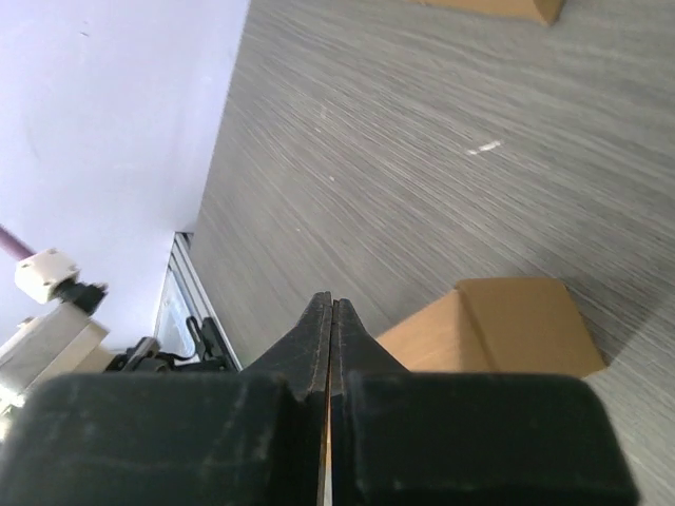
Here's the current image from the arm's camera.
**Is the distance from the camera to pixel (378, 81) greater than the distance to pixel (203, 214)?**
no

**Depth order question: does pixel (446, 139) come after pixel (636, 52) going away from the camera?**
yes

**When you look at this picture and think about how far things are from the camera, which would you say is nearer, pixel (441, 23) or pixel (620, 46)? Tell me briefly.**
Comparing how far pixel (441, 23) and pixel (620, 46) are from the camera, the nearer is pixel (620, 46).

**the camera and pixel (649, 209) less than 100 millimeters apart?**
no

